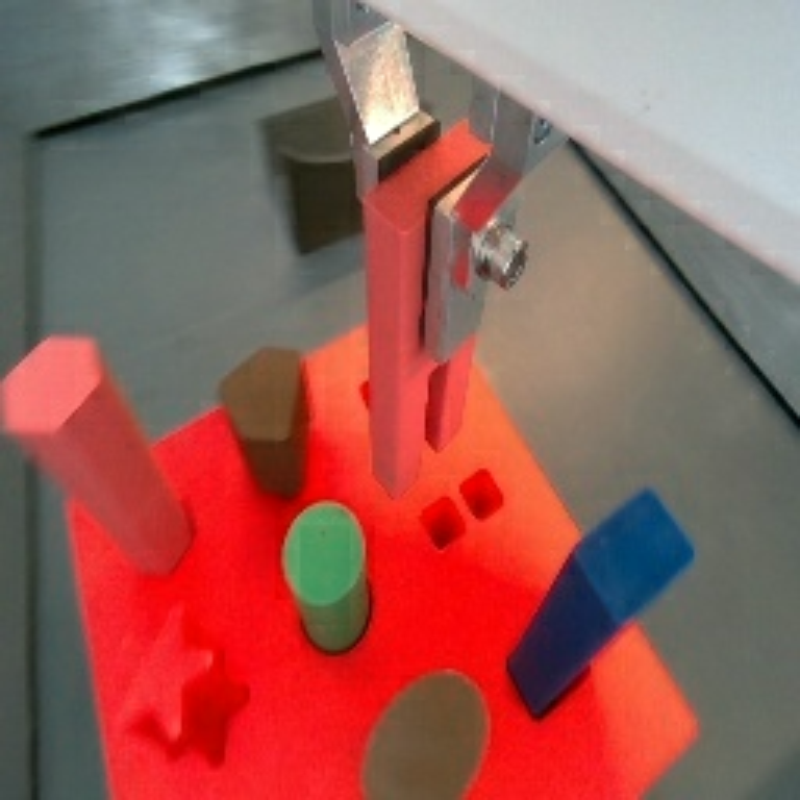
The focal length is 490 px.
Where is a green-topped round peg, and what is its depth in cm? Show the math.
Position in the image: (323, 548)
Edge pixels: (287, 581), (365, 575)
Span in pixels = sqrt((365 - 287)**2 + (581 - 575)**2) = 78 px
Actual span ~ 3.0 cm
Distance = focal length * actual span / span in pixels = 490 * 3.0 / 78 = 18.8 cm
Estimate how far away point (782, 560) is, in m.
0.300
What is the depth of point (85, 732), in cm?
25.7
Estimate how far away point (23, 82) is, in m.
0.474
